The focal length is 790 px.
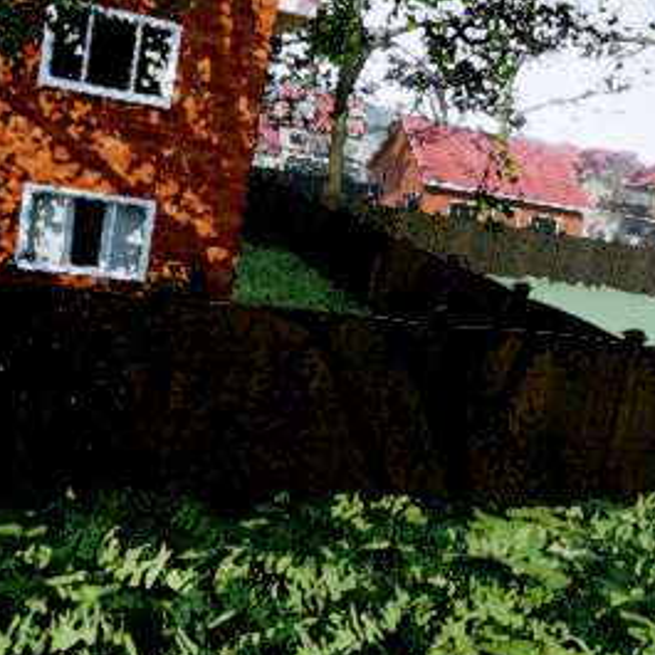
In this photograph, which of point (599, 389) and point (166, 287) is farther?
point (599, 389)

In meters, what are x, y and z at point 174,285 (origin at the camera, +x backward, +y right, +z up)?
(-8.98, -1.60, 0.51)

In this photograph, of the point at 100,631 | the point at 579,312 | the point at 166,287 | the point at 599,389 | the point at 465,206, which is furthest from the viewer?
the point at 465,206

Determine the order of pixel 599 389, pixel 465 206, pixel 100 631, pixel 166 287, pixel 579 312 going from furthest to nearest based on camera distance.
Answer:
pixel 465 206 → pixel 579 312 → pixel 599 389 → pixel 166 287 → pixel 100 631

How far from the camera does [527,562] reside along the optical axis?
9.33 meters

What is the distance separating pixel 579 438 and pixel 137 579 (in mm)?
6128

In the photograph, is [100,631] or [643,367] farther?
[643,367]

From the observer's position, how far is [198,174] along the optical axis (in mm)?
14085

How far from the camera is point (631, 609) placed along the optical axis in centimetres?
860

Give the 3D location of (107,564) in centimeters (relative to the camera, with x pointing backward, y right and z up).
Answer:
(-831, -204, -223)

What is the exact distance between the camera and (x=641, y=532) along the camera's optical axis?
34.3 ft

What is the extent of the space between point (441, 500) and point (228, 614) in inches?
142

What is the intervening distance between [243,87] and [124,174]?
2.49 metres

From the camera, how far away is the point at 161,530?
28.6 ft

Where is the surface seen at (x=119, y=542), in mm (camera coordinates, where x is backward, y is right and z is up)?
(-8699, -2018, -2122)

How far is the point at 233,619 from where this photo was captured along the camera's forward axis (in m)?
7.76

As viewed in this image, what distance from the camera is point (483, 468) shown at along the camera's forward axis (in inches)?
419

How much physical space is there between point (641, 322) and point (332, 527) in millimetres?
22965

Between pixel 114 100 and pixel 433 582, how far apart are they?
369 inches

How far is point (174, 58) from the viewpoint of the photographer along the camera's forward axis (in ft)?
44.2

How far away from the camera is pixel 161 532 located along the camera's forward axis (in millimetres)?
8791

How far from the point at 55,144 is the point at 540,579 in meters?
10.00
